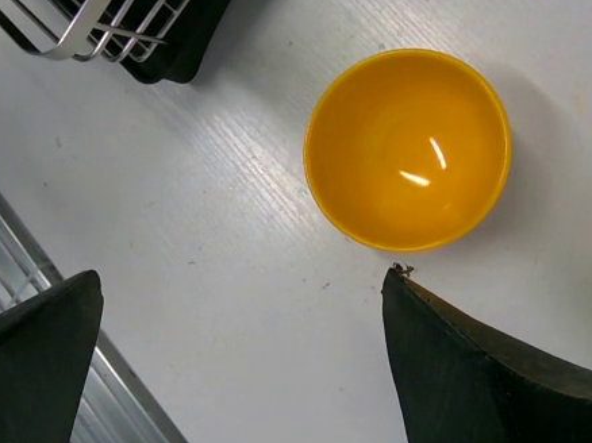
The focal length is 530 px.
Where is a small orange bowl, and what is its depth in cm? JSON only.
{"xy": [407, 143], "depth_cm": 32.4}
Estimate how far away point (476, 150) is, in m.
0.303
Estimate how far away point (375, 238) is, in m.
0.303
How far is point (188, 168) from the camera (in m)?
0.411
